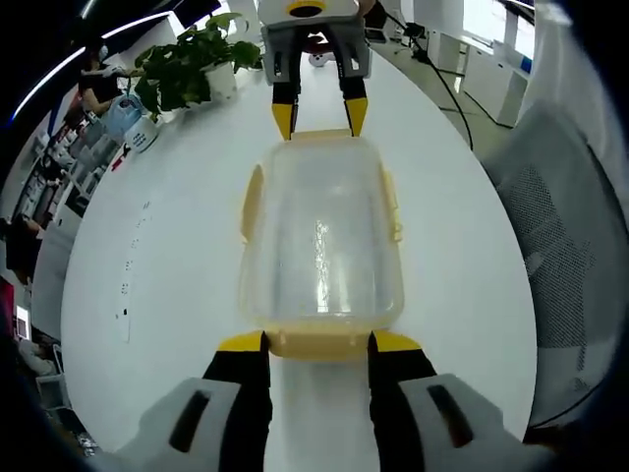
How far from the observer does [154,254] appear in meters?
0.246

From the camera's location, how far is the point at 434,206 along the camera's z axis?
0.727 feet

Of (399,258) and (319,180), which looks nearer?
(399,258)

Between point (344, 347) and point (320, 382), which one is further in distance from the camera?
point (320, 382)

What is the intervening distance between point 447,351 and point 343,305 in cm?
11.9

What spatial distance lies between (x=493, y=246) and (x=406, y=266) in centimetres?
12.9

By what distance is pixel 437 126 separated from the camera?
0.292 meters

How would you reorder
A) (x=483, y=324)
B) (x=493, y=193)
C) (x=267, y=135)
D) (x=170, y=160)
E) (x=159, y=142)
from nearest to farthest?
(x=483, y=324)
(x=493, y=193)
(x=267, y=135)
(x=170, y=160)
(x=159, y=142)

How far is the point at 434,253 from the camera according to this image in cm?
19.7

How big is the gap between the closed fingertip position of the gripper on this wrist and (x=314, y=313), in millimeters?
49

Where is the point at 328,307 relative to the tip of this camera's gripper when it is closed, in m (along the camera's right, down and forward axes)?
(0.011, 0.011, 0.048)

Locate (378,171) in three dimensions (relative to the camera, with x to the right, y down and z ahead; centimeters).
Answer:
(7.0, -7.4, 22.6)

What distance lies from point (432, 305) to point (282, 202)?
0.623 feet

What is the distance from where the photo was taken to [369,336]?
0.343 ft

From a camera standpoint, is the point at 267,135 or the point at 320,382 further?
the point at 267,135

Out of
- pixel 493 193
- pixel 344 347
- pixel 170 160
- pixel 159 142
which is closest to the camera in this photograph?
pixel 344 347

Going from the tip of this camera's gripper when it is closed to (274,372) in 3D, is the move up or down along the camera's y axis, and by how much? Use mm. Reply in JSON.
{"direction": "down", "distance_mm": 79}

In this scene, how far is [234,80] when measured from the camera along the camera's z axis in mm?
398

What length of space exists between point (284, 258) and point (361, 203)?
0.318 ft

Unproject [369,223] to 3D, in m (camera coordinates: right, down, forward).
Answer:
(0.050, -0.012, 0.204)

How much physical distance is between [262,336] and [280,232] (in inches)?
4.78

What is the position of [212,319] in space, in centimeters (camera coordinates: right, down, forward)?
(-11.6, 9.2, 19.5)

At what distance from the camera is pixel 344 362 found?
0.531ft

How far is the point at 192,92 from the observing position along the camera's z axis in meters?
0.364

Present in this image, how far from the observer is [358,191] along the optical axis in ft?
0.721

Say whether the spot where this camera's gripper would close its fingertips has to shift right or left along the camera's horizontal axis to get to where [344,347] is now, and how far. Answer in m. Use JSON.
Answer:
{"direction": "right", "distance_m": 0.018}

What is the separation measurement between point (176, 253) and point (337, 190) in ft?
0.761
